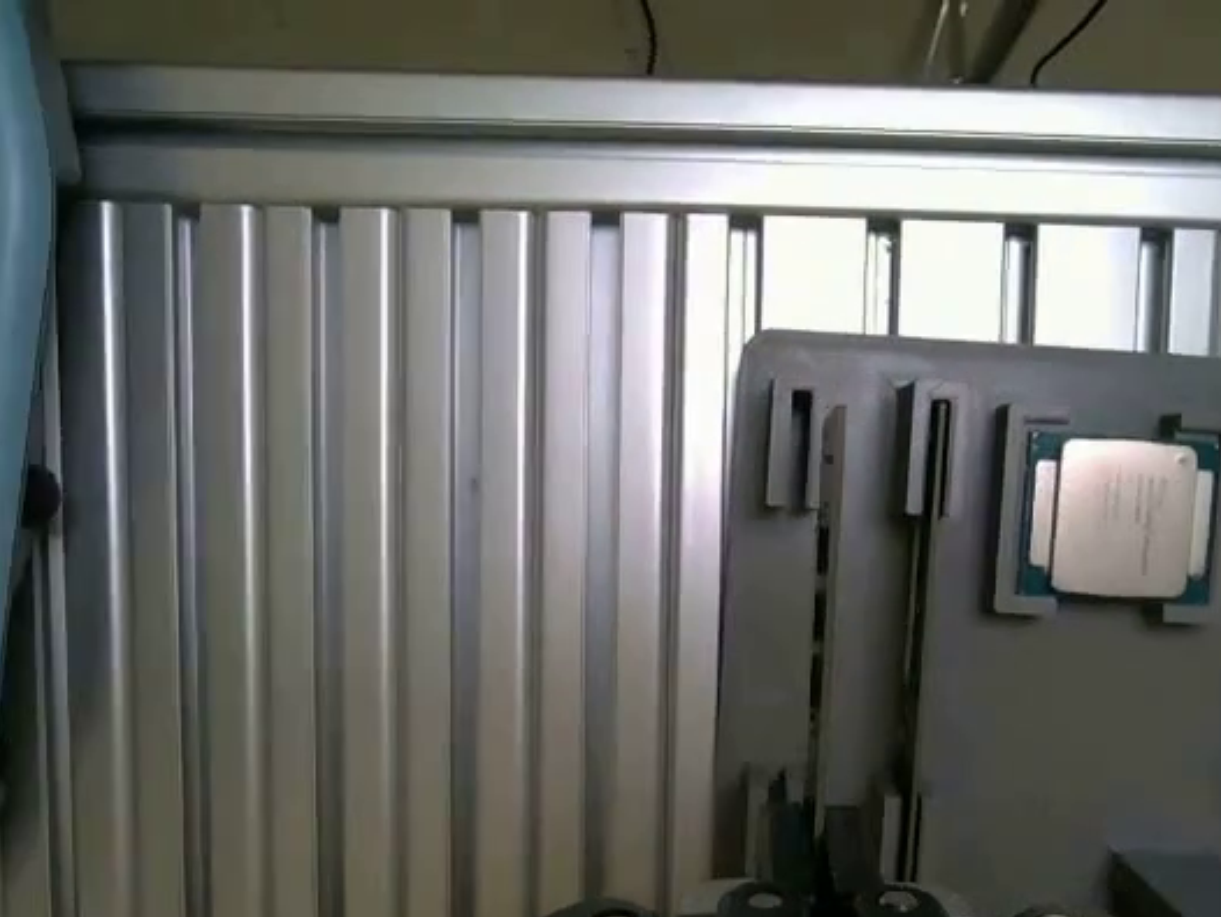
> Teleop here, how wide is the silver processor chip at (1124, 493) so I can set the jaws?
Best guess: 3.7 cm.
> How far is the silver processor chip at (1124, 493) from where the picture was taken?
It's 24.3 cm away.
